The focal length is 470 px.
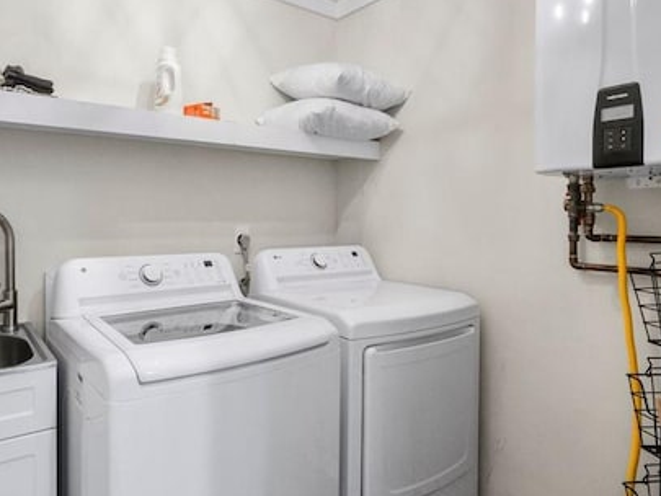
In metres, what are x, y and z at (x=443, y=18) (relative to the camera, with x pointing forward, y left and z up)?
(2.15, -0.48, 1.02)

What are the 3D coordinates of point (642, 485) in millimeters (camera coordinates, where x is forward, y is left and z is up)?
(1686, -954, -739)

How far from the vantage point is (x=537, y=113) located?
1.56m

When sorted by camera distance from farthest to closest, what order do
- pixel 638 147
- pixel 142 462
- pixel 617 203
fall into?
pixel 617 203 > pixel 638 147 > pixel 142 462

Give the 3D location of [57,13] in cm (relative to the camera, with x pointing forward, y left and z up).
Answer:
(164, 105, 90)

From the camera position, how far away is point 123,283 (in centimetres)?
165

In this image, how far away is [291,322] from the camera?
147 centimetres

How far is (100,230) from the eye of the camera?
70.0 inches

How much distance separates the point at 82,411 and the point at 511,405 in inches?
62.1

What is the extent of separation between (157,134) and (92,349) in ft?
2.85

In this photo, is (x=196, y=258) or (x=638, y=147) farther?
(x=196, y=258)

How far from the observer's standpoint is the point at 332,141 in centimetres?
219

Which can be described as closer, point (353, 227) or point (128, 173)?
point (128, 173)

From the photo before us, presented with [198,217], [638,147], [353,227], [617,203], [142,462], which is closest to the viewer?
[142,462]

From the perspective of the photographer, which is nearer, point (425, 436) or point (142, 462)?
point (142, 462)

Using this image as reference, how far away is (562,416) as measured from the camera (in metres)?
1.86

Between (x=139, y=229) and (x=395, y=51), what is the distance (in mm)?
1497

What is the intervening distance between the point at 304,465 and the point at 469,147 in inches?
55.8

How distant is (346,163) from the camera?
262cm

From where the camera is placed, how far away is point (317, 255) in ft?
7.26

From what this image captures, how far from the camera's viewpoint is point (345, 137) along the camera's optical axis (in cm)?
219

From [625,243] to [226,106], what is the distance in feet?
5.42

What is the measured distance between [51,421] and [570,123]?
1707 mm
